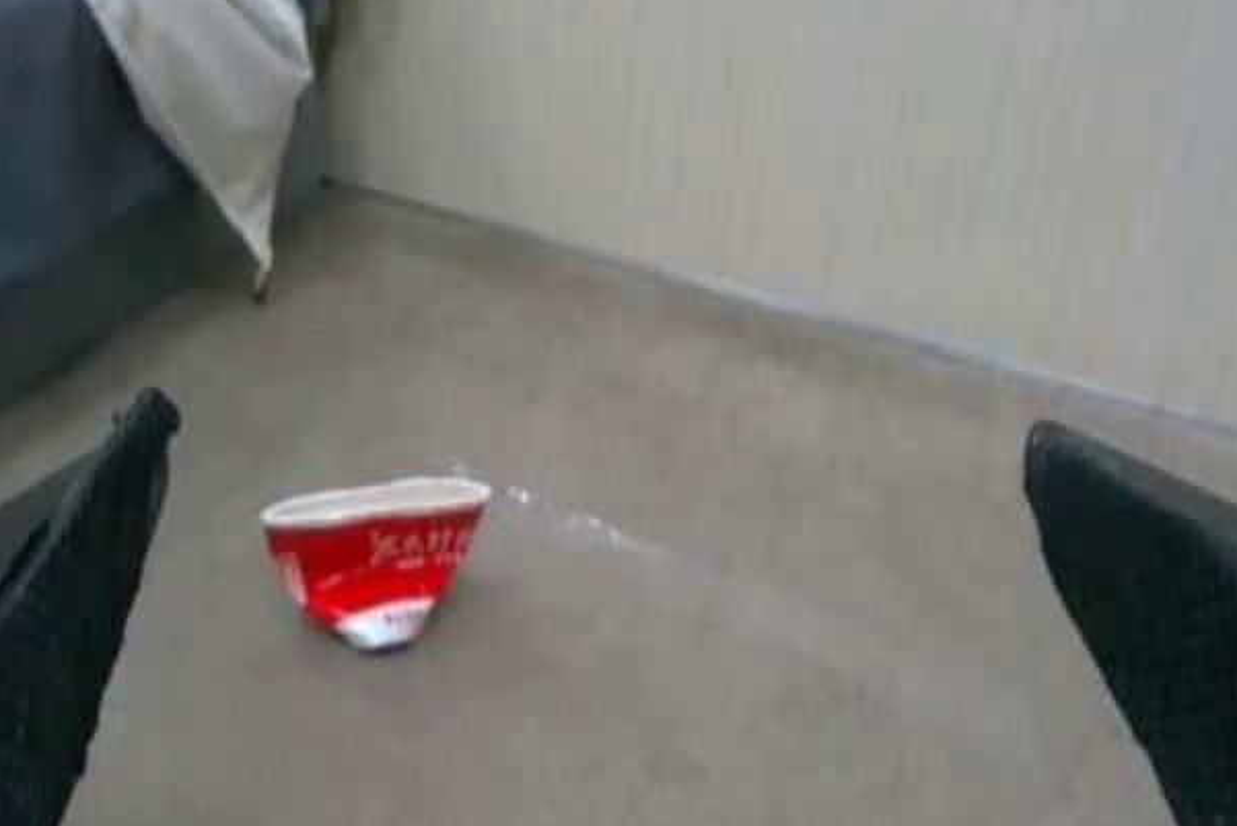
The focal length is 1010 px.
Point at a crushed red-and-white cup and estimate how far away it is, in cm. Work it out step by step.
Position in the image: (369, 555)
Opposite edges: (285, 581), (466, 553)
Size in the image = √((466 - 285)² + (581 - 553)²) = 183 px
Physical size ≈ 13.2 cm
Distance from the camera = focal length · physical size / size in the image = 1010 · 13.2 / 183 = 72.9 cm
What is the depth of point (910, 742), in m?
0.696
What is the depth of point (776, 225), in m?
1.145
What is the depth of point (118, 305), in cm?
101.6
